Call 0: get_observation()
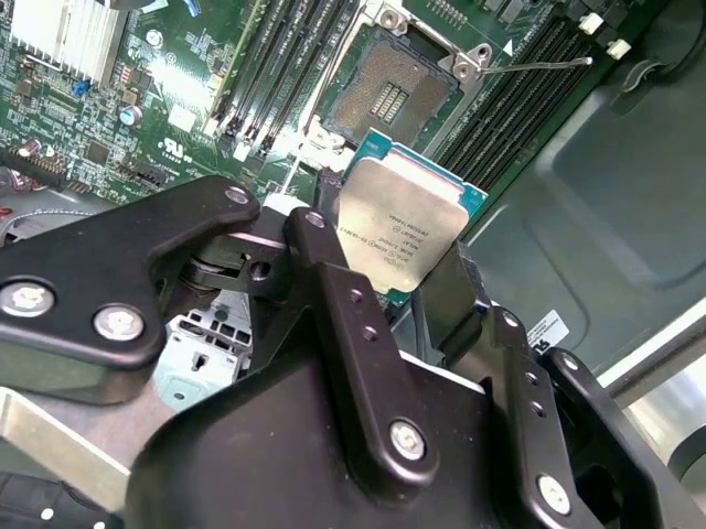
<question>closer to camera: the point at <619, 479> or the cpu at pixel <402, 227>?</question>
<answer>The point at <619, 479></answer>
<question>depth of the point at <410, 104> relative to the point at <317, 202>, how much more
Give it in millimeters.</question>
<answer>111 mm</answer>
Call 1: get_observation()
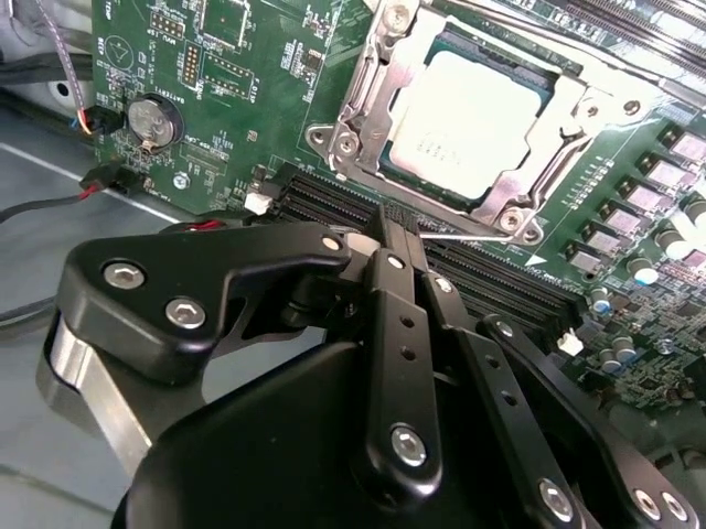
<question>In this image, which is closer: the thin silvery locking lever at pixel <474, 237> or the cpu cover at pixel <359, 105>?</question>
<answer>The cpu cover</answer>
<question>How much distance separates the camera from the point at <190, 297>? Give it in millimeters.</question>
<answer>76 mm</answer>
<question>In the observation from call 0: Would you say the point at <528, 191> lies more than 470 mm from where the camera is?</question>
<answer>No</answer>
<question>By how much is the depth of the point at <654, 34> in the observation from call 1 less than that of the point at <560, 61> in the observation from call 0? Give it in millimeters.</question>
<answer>99 mm</answer>
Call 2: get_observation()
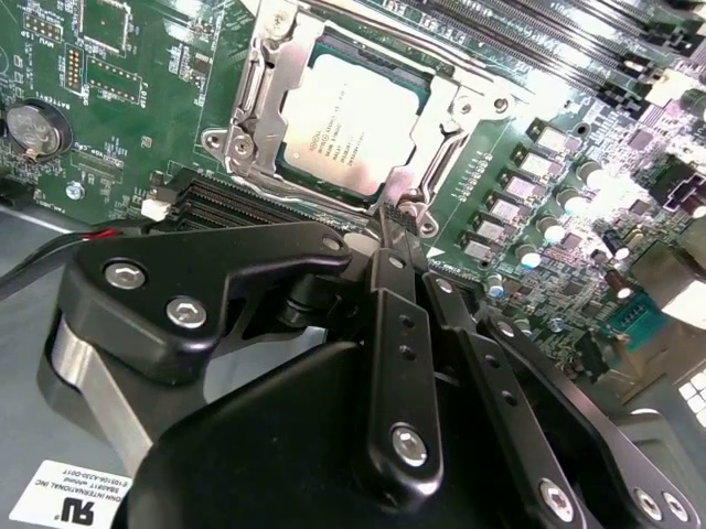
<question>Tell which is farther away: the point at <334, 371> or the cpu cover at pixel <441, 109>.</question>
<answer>The cpu cover at pixel <441, 109></answer>
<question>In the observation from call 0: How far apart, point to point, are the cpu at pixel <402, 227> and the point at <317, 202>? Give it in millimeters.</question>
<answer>33 mm</answer>
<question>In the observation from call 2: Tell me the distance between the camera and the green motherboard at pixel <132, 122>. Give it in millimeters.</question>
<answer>169 mm</answer>
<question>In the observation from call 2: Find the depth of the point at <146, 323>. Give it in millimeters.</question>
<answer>68 mm</answer>
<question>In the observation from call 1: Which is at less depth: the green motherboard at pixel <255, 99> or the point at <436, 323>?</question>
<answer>The point at <436, 323></answer>
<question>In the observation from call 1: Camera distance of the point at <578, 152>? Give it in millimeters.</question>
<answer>148 mm</answer>
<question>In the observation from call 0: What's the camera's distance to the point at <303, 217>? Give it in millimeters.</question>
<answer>108 mm</answer>
